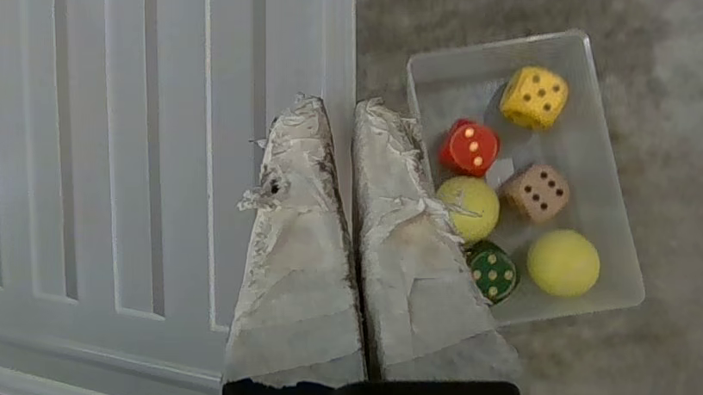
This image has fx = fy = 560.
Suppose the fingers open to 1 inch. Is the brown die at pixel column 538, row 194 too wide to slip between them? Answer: Yes.
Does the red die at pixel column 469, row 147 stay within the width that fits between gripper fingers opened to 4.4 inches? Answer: Yes.
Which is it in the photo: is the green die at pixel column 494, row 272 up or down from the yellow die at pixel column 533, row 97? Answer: Down.
